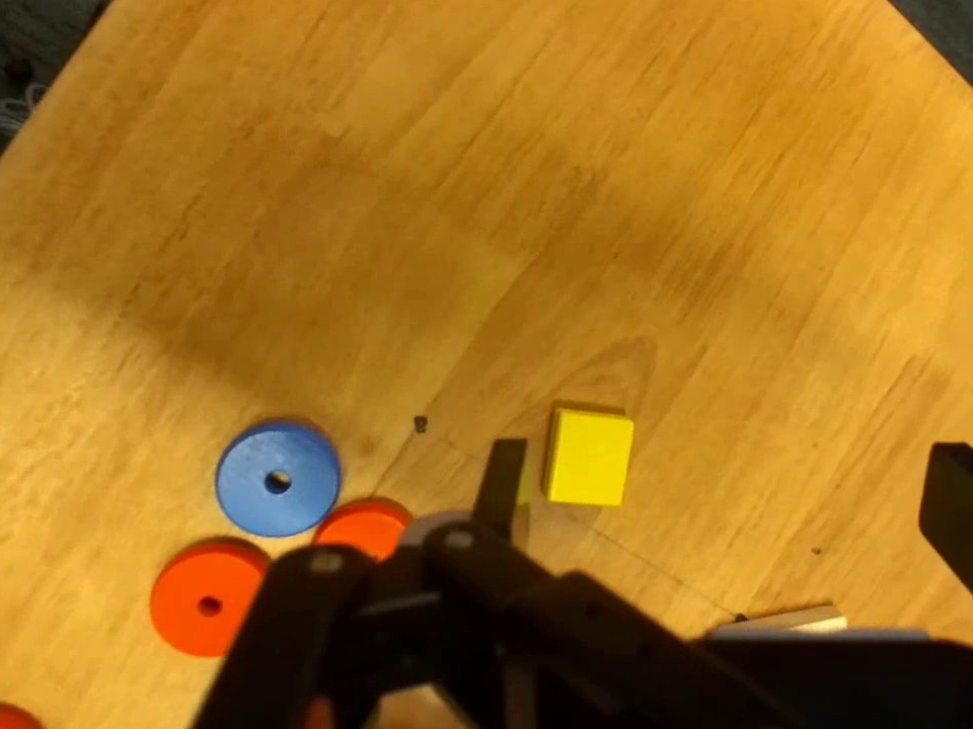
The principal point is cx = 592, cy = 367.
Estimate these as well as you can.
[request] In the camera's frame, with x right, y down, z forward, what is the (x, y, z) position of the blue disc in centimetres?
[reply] (-10.1, 3.2, 24.1)
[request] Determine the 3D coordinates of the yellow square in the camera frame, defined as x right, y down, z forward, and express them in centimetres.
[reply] (0.0, 2.3, 26.8)
